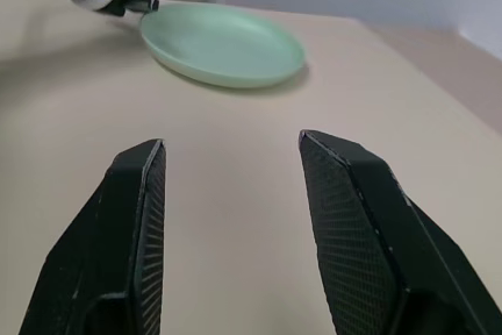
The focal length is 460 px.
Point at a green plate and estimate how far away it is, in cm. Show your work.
Location: (269, 52)
Opposite edges: (141, 32), (303, 59)
Size in the image = sqrt((303 - 141)^2 + (59 - 32)^2) = 164 px
Actual size: about 19.4 cm
Distance = focal length * actual size / size in the image = 460 * 19.4 / 164 = 54.4 cm
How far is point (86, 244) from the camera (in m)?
0.07
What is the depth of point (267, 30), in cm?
60.5
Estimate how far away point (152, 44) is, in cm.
48.1
